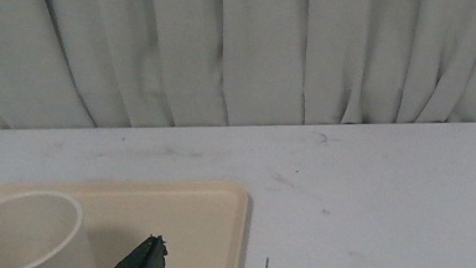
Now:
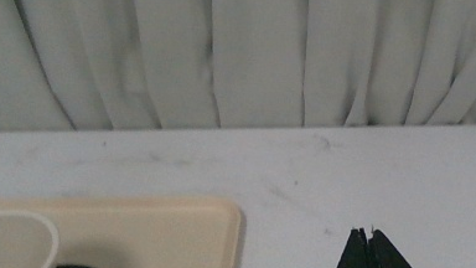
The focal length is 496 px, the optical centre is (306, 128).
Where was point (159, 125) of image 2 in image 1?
[173, 123]
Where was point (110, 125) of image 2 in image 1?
[129, 123]
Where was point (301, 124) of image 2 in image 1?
[302, 122]
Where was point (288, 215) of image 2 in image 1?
[290, 197]
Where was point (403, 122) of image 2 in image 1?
[394, 120]
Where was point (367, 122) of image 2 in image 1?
[361, 120]
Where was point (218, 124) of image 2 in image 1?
[227, 122]
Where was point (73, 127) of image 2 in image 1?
[95, 125]
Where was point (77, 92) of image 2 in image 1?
[100, 92]
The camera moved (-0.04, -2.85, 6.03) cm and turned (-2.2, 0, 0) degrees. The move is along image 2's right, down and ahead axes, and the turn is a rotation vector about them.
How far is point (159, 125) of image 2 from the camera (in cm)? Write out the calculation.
In image 1: (173, 123)
Lens distortion: small
With the camera's turn undone = (173, 123) rotated by (2.2, 0, 0) degrees = (173, 104)
Parallax in y = 104 − 125 = -21 px
Pixels from centre = 104 − 128 = -24 px
Depth = (focal length × move down − pixels from centre × move ahead) / parallax = (496 × (-2.85) − (-24) × 6.03) / (-21) = (-1413.6 − (-144.72)) / (-21) = -1268.88 / (-21) = 60.4 cm
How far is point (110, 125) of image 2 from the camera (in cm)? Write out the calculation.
In image 1: (129, 123)
Lens distortion: small
With the camera's turn undone = (129, 123) rotated by (2.2, 0, 0) degrees = (129, 104)
Parallax in y = 104 − 125 = -21 px
Pixels from centre = 104 − 128 = -24 px
Depth = (focal length × move down − pixels from centre × move ahead) / parallax = (496 × (-2.85) − (-24) × 6.03) / (-21) = (-1413.6 − (-144.72)) / (-21) = -1268.88 / (-21) = 60.4 cm
